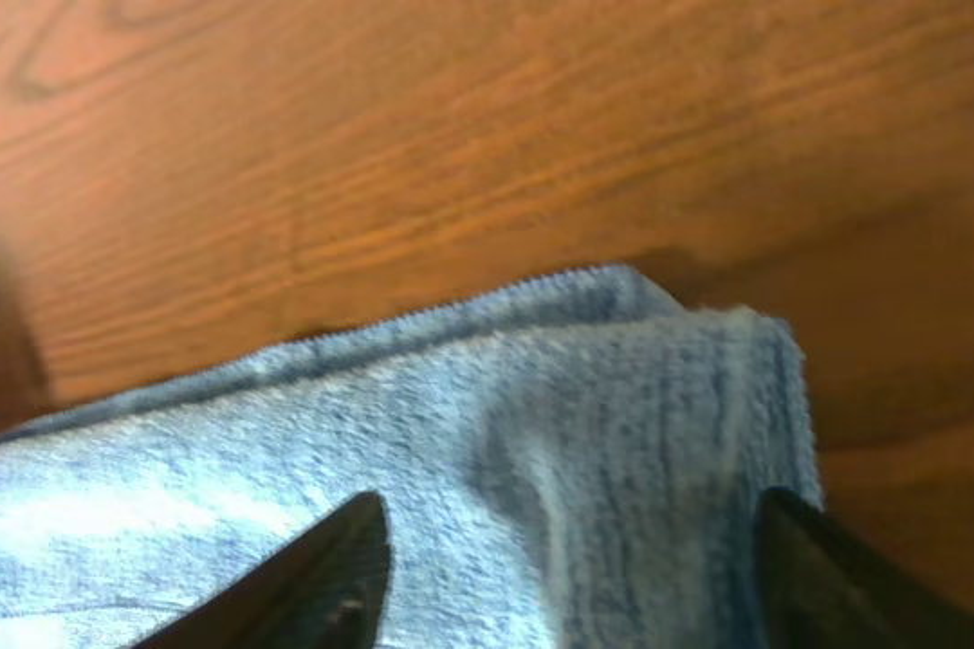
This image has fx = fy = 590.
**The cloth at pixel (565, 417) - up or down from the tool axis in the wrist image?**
Shift up.

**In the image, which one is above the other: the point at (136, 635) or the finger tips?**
The finger tips appear above the point at (136, 635) in the image.

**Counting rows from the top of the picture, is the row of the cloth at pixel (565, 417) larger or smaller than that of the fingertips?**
The row number is smaller for the cloth at pixel (565, 417).

